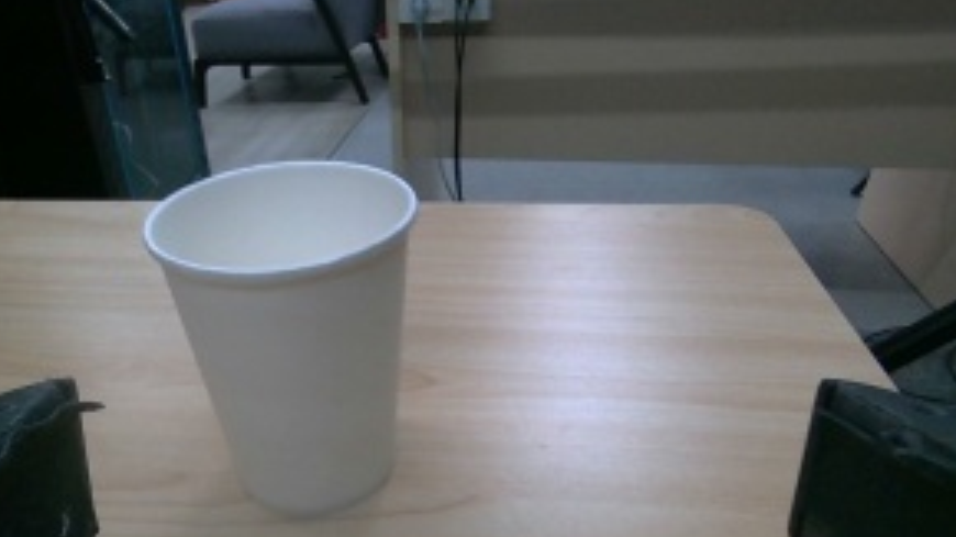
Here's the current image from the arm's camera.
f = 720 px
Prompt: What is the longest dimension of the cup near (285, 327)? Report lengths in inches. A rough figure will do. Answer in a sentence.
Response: The span of the cup near (285, 327) along its longest direction is 4 in.

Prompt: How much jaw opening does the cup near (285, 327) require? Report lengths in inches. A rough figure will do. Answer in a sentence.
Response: A gripper closing on the cup near (285, 327) needs an opening of about 2 in.

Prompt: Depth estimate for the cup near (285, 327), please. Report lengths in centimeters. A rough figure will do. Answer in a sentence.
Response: The distance between the lens and the cup near (285, 327) is 18 cm.

